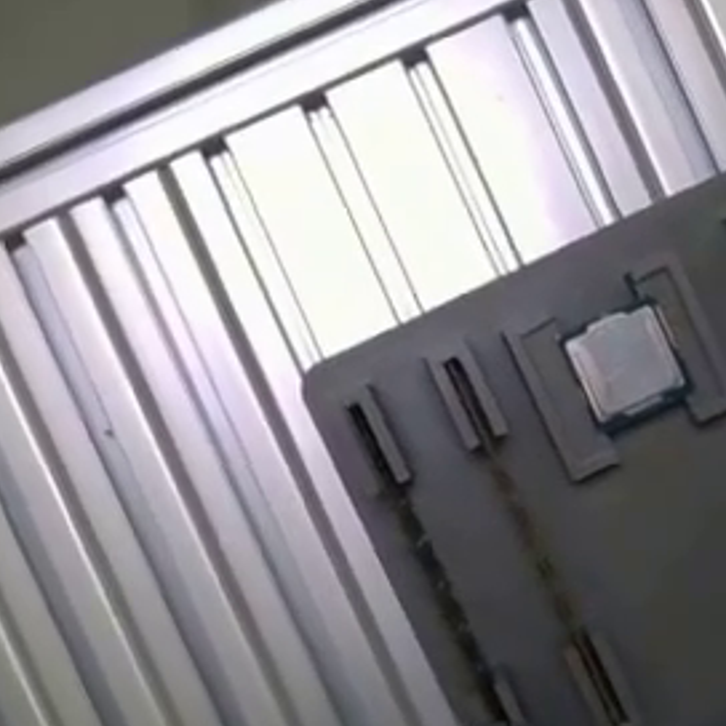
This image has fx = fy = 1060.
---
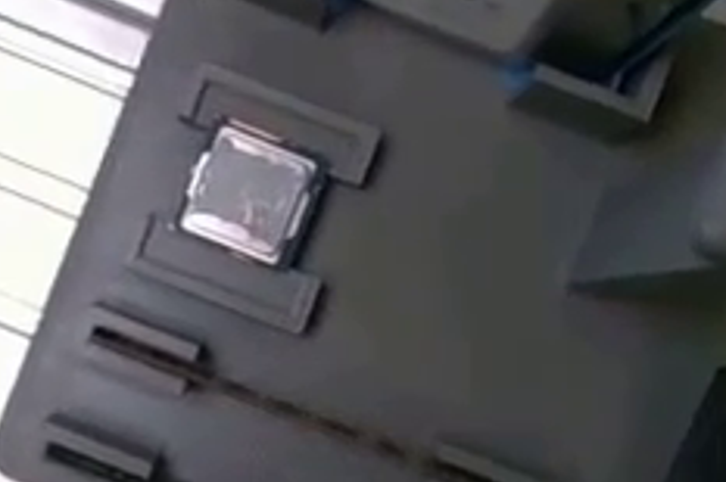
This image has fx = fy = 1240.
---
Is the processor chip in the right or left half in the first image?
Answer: right
